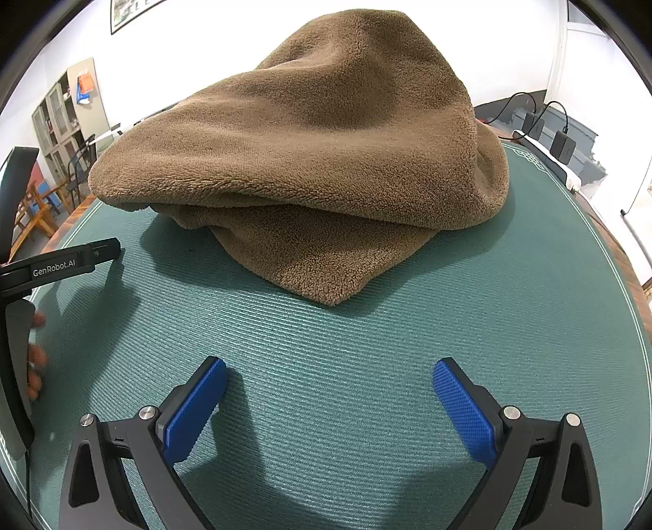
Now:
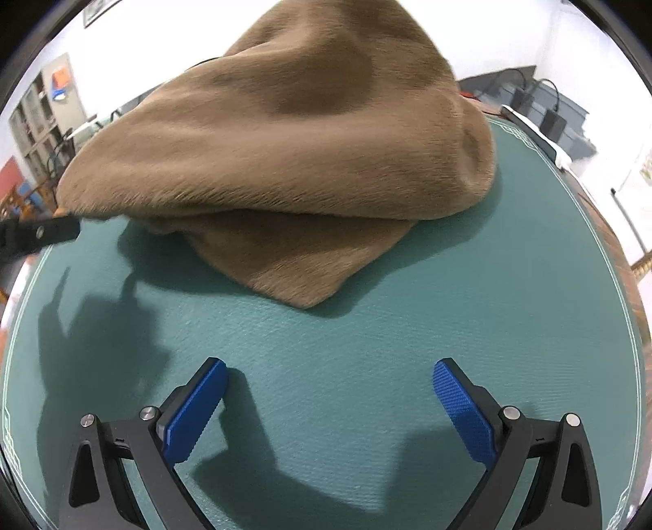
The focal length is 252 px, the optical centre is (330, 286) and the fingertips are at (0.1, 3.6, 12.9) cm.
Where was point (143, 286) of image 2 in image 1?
[165, 281]
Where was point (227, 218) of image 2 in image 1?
[258, 214]
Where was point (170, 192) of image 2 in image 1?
[208, 181]
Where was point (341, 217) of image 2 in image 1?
[367, 219]
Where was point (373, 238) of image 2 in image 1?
[396, 242]
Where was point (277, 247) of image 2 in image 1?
[305, 245]
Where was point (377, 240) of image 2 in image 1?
[400, 245]
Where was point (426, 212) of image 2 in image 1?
[445, 220]
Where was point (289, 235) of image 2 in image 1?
[317, 233]
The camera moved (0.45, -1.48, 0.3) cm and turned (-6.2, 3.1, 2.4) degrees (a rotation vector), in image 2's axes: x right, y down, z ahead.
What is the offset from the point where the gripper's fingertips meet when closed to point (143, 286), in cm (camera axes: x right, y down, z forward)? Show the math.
Match in image 1: (165, 281)
Lens distortion: large, but it has little effect on this depth
With the camera's turn undone = (165, 281) rotated by (6.2, -3.1, -2.4) degrees = (143, 260)
Disparity in y = 260 - 286 = -26 px
Pixels from centre = 260 - 286 = -26 px
Depth = (focal length · move down - pixels from centre · move ahead) / disparity = (252 · (-1.48) - (-26) · 0.3) / (-26) = (-372.96 - (-7.8)) / (-26) = -365.16 / (-26) = 14.0 cm
Right of the camera ≈ -13.1 cm
Down from the camera ≈ 0.0 cm
From the fingertips = (right, down, depth) - fingertips = (-13.1, 0.0, 14.0) - (0.1, 3.6, 12.9) = (-13.2, -3.6, 1.1) cm
Between the fingers? no
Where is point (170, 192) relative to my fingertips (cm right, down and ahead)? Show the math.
Match in image 1: (208, 181)
Lens distortion: too large to triangulate
Depth ≈ 9.7 cm
Right of the camera ≈ -7.7 cm
Down from the camera ≈ -4.6 cm
From the fingertips = (right, down, depth) - fingertips = (-7.7, -4.6, 9.7) - (0.1, 3.6, 12.9) = (-7.8, -8.2, -3.2) cm
Between the fingers? no
